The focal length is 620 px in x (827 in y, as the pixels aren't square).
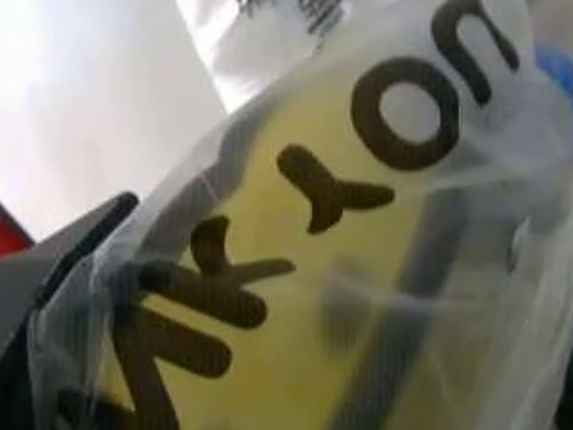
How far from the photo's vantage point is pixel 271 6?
1.376ft

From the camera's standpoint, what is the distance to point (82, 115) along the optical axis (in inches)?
28.67

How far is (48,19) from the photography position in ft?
2.164

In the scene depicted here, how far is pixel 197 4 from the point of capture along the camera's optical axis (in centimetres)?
44.5

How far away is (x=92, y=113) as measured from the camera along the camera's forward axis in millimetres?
713

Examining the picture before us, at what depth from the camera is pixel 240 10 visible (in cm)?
42.9

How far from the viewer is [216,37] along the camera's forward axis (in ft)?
1.470

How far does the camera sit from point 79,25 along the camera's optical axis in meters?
0.638

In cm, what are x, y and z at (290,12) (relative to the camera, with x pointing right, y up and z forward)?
(0.3, 10.3, 41.6)

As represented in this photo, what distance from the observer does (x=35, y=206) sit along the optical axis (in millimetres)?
928
